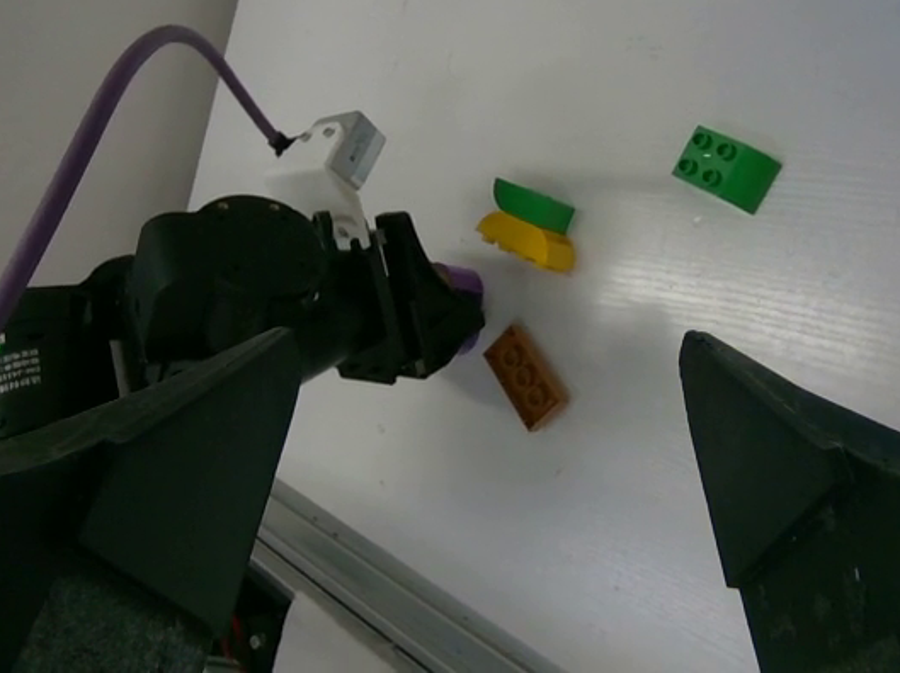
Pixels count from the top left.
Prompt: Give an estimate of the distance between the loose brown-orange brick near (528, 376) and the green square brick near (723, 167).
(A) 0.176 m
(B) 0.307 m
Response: A

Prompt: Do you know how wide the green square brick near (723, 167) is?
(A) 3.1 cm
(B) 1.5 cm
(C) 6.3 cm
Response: A

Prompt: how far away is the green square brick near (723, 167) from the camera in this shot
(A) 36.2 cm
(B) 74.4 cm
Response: A

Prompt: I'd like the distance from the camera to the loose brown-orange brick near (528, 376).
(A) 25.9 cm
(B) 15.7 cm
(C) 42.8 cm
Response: C

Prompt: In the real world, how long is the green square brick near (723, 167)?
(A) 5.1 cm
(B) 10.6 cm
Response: A

